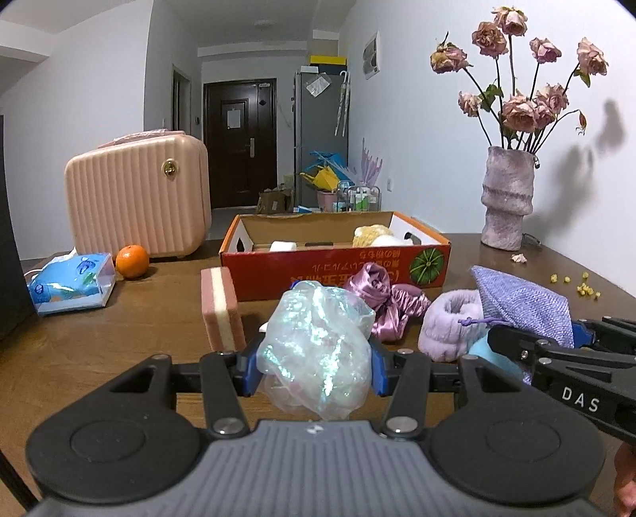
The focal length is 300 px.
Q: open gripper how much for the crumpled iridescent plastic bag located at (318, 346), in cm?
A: 4.4 cm
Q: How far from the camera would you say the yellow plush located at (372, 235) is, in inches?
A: 19.7 in
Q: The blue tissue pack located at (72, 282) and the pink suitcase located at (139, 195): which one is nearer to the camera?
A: the blue tissue pack
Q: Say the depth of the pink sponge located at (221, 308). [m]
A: 0.242 m
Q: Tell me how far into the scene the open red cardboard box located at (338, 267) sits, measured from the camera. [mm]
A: 389 mm
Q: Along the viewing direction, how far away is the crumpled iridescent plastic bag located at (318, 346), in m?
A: 0.113 m
